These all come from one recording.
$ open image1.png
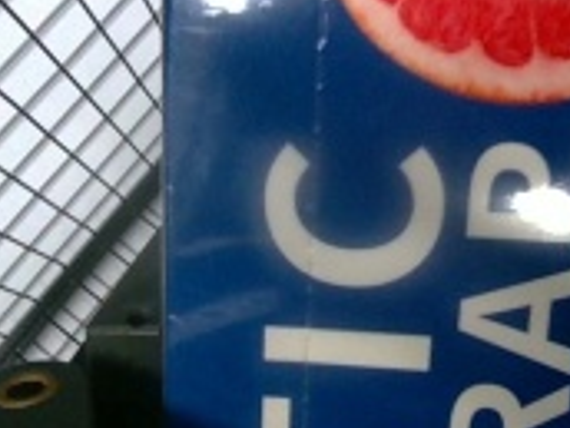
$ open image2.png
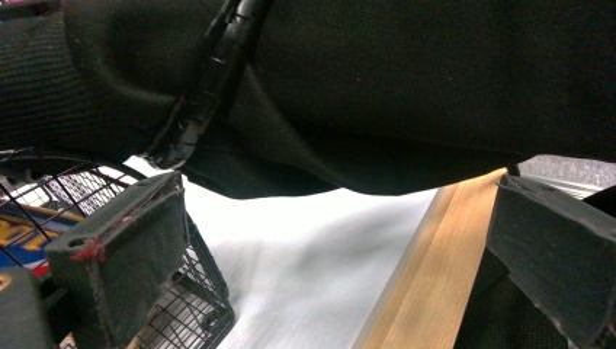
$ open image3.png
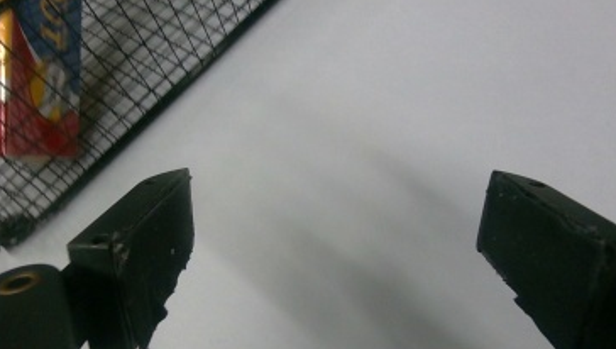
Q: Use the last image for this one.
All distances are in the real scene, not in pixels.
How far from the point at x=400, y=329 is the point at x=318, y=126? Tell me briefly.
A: Best guess: 12.0 centimeters.
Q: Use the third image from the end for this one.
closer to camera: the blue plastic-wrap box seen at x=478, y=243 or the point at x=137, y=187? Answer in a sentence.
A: I'd say the blue plastic-wrap box seen at x=478, y=243.
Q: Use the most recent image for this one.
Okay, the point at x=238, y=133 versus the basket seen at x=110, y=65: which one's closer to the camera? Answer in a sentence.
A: That would be the point at x=238, y=133.
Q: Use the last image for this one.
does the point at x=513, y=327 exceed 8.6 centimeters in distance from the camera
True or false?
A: true
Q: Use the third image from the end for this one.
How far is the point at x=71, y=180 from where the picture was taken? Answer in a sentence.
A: The point at x=71, y=180 sits about 20.7 centimeters away.
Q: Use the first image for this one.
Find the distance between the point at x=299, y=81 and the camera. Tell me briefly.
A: Close to 5.1 centimeters.
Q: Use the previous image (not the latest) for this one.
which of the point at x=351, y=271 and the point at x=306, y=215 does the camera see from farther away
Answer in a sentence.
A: The point at x=306, y=215 is further away.
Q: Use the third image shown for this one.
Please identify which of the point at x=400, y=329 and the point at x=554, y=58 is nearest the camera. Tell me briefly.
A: The point at x=400, y=329.
